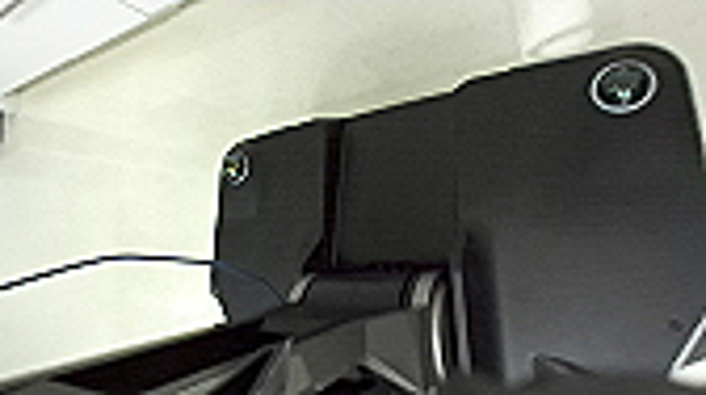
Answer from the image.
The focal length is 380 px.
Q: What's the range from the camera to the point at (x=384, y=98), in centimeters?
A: about 82.9 centimeters
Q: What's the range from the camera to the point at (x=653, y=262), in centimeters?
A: about 35.4 centimeters
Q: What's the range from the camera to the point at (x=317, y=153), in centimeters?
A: about 57.0 centimeters
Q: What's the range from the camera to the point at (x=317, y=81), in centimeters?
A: about 91.5 centimeters
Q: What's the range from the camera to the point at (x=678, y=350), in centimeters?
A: about 33.5 centimeters
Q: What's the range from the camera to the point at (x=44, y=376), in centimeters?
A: about 19.8 centimeters
